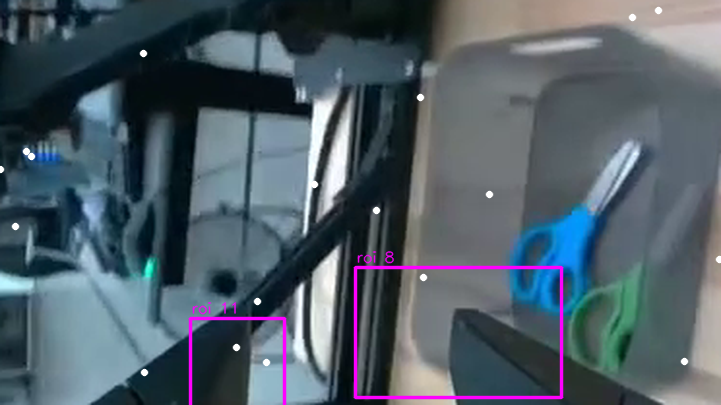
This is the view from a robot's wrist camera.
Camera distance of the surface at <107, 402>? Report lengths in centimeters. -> approximately 6.7cm
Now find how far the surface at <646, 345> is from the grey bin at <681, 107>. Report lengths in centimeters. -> approximately 13.1cm
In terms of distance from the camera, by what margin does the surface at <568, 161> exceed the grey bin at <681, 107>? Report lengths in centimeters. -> approximately 5.5cm
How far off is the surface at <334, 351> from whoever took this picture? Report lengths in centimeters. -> approximately 61.1cm
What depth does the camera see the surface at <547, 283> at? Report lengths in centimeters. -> approximately 41.6cm
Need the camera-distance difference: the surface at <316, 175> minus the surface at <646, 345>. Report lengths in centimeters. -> approximately 31.0cm
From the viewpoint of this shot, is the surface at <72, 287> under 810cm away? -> yes
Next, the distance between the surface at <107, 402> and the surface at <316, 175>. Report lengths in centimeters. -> approximately 60.7cm
